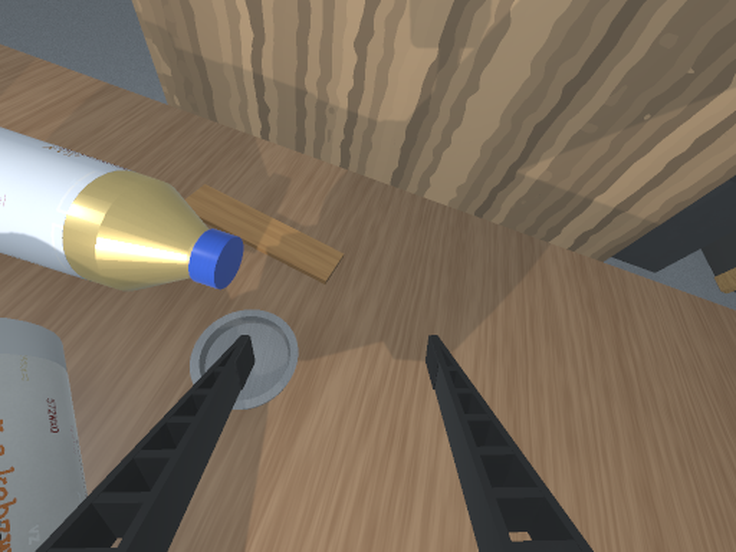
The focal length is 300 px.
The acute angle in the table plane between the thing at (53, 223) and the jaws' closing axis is 14 deg.
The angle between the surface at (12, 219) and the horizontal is 50 deg.
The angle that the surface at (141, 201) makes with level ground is 31 deg.
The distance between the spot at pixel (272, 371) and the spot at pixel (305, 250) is 0.083 m.
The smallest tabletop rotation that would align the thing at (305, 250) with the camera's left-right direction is 24 deg.
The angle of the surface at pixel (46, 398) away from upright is 10 deg.
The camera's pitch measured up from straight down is 35 deg.
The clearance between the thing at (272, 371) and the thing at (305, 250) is 0.039 m.
